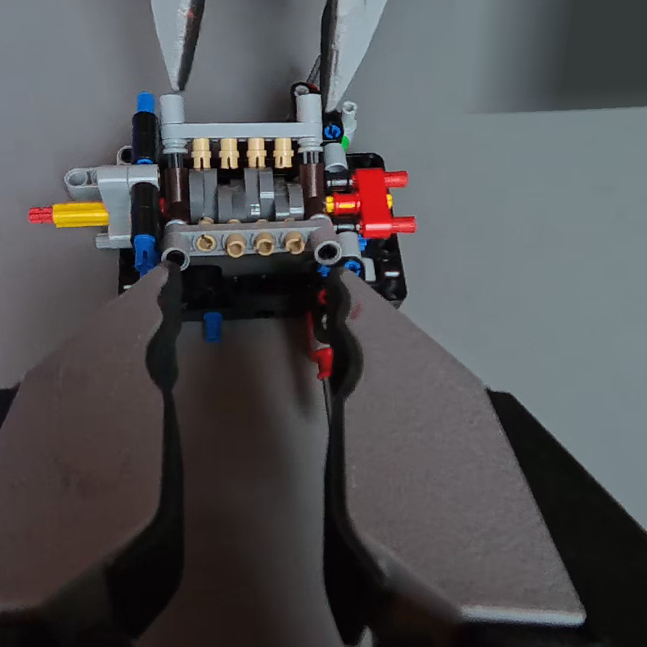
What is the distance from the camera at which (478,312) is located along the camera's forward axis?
0.199 metres

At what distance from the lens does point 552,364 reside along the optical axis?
0.643ft

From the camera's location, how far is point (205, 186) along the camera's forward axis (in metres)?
0.163

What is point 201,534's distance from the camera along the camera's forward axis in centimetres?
15.6

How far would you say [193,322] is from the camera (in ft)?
0.588

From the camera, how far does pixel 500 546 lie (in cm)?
7.2

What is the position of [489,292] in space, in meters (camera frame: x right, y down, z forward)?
(0.054, -0.010, 0.203)

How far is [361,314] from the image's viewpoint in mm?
113

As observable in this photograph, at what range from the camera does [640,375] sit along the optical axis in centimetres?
20.0

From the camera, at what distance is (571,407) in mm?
191
